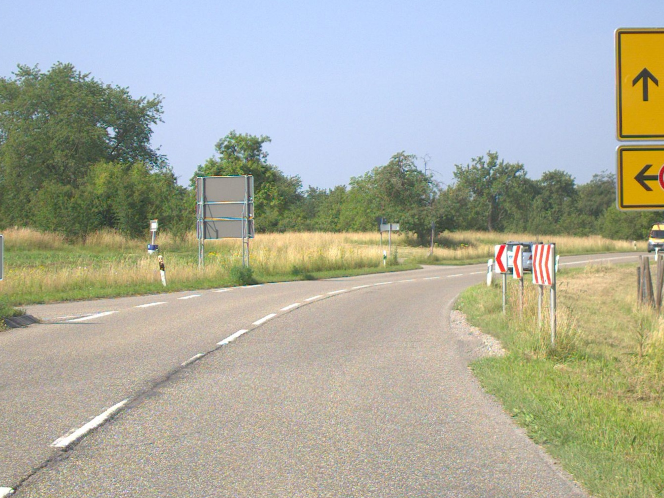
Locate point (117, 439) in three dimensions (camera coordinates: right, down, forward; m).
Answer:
(-1.66, 1.46, 13.07)

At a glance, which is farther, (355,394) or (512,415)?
(355,394)

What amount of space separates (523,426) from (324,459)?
2785 millimetres

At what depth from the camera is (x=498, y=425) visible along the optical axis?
569 inches

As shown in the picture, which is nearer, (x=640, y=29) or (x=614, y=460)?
(x=614, y=460)

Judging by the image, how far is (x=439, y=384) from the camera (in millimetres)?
18811

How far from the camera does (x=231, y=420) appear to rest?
14.7 meters

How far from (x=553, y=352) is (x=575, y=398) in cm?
400

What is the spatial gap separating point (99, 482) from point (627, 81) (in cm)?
933

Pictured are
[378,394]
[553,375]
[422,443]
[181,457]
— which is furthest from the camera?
[553,375]

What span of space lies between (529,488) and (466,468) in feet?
3.54

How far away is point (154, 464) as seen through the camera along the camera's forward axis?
11.6 meters

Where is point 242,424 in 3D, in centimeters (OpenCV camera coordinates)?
(-75, 147, 1422)

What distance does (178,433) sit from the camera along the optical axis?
44.3 feet

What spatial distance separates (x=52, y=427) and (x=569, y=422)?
4207 mm

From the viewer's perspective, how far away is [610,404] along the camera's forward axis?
53.1 feet

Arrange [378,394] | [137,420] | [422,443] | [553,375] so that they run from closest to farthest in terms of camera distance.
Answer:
1. [422,443]
2. [137,420]
3. [378,394]
4. [553,375]

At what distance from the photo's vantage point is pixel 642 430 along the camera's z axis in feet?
44.9

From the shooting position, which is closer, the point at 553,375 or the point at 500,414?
the point at 500,414

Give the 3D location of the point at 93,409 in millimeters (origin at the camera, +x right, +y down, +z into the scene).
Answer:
(-2172, 1458, 15429)

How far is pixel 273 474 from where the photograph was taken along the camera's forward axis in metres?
11.2

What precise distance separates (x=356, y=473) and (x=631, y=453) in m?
1.91

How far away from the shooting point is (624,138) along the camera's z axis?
718 inches
